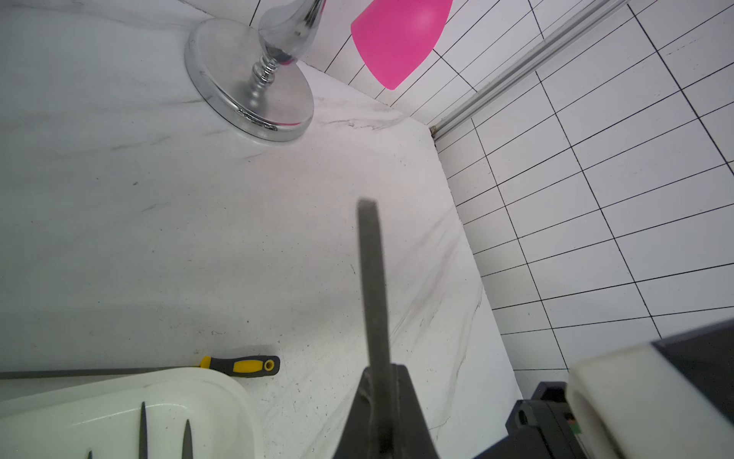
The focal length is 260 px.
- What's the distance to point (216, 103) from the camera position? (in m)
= 0.284
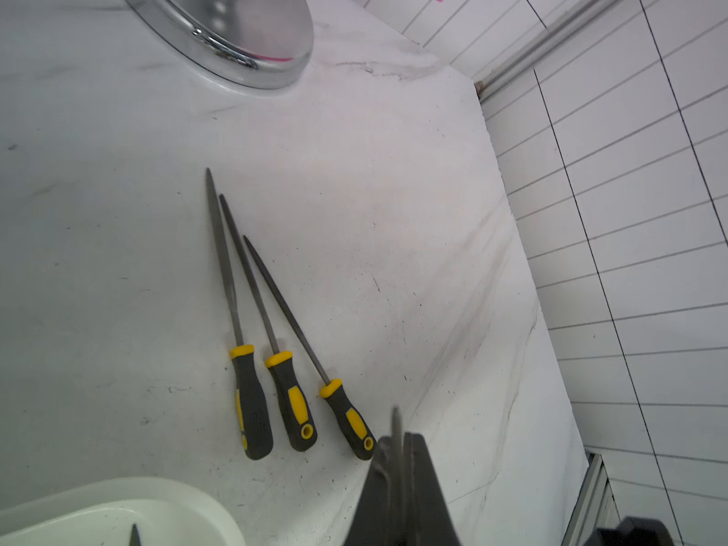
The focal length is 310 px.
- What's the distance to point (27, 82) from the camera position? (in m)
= 0.177
